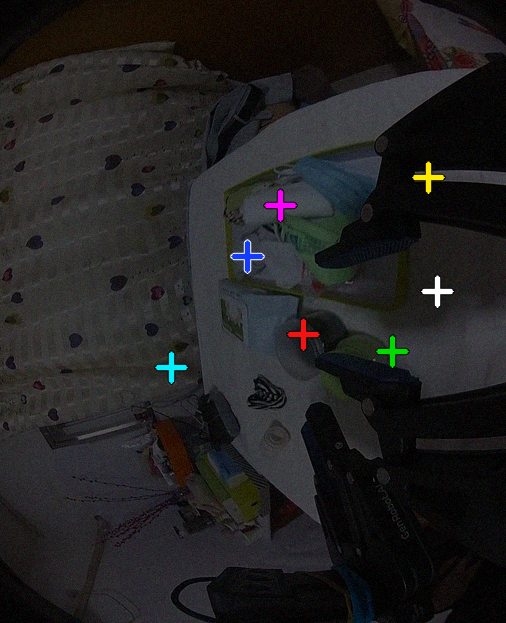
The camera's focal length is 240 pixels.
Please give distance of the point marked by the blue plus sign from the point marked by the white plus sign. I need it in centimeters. 23.7 centimetres
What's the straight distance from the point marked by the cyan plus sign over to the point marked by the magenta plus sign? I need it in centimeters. 68.3 centimetres
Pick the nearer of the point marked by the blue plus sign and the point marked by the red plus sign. the point marked by the red plus sign
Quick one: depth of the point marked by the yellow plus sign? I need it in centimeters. 14.4 centimetres
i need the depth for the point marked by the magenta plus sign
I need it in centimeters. 23.3 centimetres
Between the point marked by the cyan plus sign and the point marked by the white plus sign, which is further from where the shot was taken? the point marked by the cyan plus sign
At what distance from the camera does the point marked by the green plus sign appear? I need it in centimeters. 21.8 centimetres
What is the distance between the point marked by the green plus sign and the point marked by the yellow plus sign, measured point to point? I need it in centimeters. 17.3 centimetres
